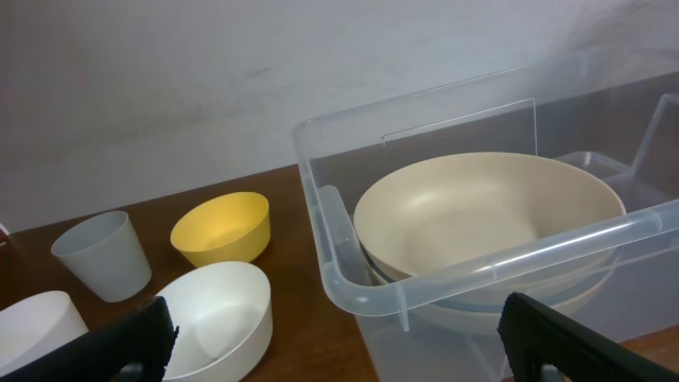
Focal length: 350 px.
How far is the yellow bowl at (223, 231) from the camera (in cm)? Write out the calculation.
Actual span: about 11.5 cm
Edge pixels: (171, 233), (268, 224)
Apparent span = sqrt((268 - 171)^2 + (233 - 224)^2) = 97 px
Distance from the camera = focal length * actual span / apparent span = 350 * 11.5 / 97 = 41.5 cm
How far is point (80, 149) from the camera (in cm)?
58.8
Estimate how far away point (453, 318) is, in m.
0.185
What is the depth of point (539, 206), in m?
0.328
